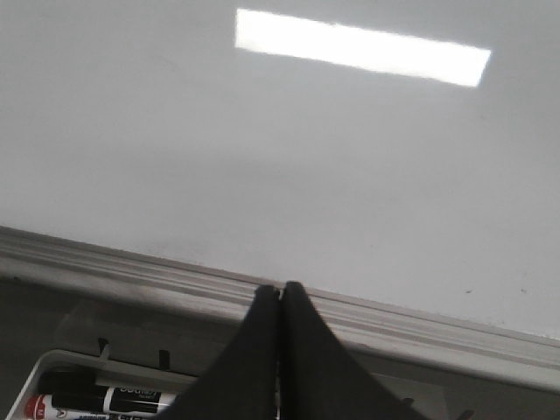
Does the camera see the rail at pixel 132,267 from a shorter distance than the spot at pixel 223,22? yes
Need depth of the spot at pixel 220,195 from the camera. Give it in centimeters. 18.8 cm
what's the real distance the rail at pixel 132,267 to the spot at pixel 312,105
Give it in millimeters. 108 mm
